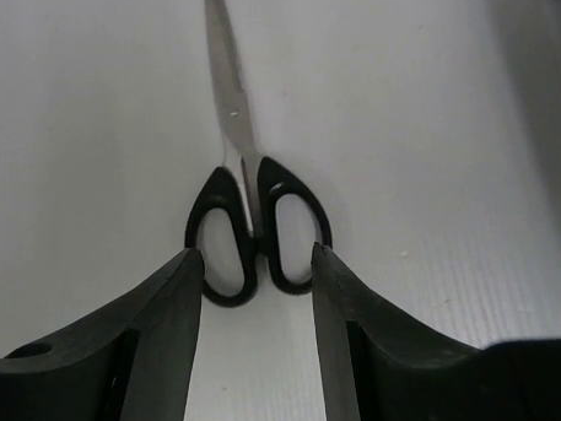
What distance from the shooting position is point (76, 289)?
22.1cm

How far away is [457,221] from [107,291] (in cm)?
15.9

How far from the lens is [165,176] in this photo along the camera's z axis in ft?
0.734

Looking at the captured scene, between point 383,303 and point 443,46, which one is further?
point 443,46

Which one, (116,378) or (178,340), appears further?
(178,340)

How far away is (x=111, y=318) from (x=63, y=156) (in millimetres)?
162

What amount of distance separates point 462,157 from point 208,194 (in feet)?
0.376

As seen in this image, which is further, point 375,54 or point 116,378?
point 375,54

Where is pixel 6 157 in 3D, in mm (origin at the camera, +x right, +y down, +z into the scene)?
(-132, -25, 230)

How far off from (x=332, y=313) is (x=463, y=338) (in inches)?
5.36

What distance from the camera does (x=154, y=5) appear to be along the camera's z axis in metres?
0.233

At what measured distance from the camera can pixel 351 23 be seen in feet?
0.740

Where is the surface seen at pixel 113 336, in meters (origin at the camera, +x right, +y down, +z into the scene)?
(-0.028, 0.021, 0.081)

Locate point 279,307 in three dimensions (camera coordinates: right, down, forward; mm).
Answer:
(-1, 42, 214)

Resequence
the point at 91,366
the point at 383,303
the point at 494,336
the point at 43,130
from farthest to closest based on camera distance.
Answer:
the point at 43,130 → the point at 494,336 → the point at 383,303 → the point at 91,366

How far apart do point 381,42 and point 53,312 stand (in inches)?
7.72

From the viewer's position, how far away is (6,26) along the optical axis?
0.779 ft

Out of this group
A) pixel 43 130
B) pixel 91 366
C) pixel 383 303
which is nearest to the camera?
pixel 91 366

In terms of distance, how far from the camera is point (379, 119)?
8.66 inches

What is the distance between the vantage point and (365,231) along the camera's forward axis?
215 mm

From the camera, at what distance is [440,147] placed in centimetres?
21.7

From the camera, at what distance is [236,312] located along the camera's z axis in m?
0.215

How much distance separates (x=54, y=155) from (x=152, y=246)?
0.066 m
